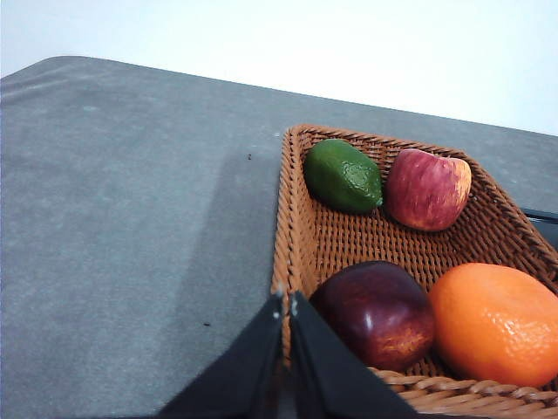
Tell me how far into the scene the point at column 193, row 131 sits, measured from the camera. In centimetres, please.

50 cm

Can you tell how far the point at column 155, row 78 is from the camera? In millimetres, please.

645 mm

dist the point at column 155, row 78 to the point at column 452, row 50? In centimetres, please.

50 cm

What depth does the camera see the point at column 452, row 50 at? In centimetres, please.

67 cm

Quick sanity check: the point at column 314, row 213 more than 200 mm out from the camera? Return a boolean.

True

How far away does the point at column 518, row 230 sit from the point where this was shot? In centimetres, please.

31 cm

